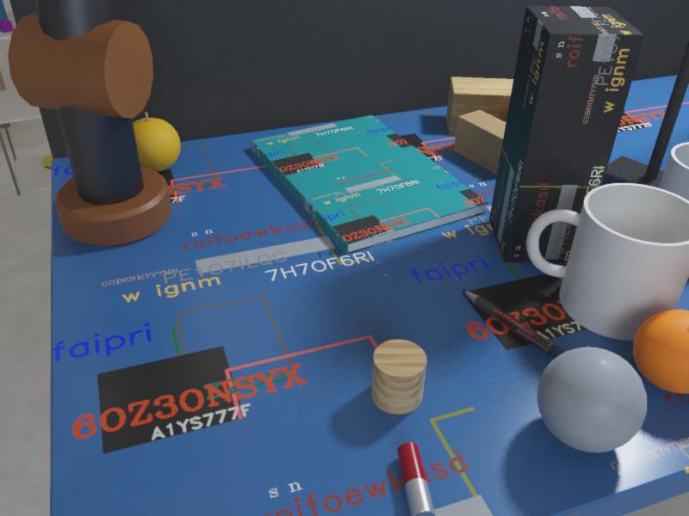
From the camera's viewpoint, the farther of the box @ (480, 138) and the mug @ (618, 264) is the box.
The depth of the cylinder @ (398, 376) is seventeen inches.
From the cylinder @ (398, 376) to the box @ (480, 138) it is fifteen inches.
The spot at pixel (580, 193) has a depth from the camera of twenty-two inches.
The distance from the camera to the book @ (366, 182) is twenty-eight inches.
